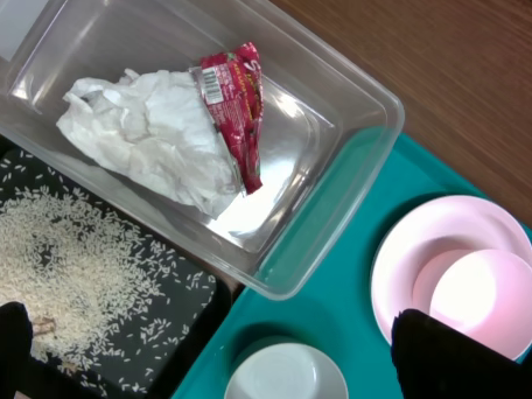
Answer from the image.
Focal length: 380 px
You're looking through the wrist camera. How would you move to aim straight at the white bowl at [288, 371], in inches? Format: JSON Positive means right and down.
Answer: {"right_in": 3.1, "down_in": 10.7}
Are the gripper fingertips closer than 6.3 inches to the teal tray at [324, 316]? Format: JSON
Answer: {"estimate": false}
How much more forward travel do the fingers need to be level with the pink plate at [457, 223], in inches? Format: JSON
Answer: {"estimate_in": 10.8}
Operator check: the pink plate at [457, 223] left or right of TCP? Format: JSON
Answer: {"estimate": "right"}
